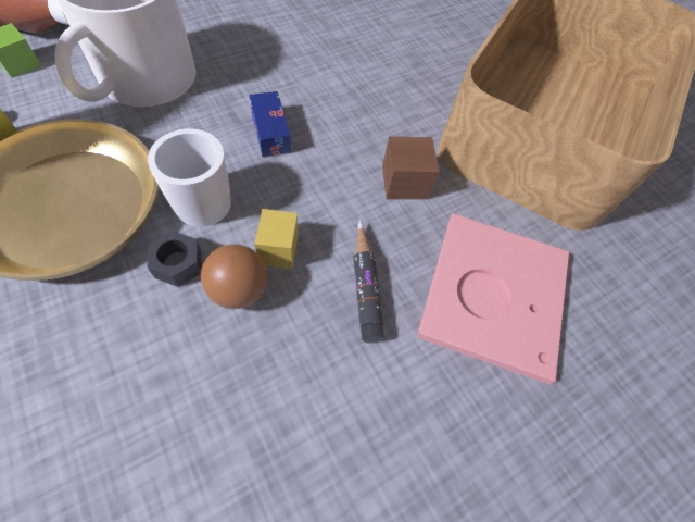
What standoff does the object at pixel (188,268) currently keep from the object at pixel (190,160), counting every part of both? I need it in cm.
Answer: Approximately 1.5 centimetres
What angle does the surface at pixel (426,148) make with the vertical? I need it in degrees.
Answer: Approximately 90°
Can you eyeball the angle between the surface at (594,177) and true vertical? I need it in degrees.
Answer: Approximately 0°
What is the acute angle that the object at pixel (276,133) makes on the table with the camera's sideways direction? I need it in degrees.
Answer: Approximately 74°
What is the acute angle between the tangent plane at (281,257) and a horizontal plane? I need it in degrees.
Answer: Approximately 90°
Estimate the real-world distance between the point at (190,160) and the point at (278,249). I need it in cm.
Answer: Approximately 10.0 centimetres
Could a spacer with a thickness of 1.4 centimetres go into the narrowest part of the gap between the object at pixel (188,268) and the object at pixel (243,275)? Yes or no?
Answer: No
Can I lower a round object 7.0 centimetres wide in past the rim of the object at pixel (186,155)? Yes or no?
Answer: No
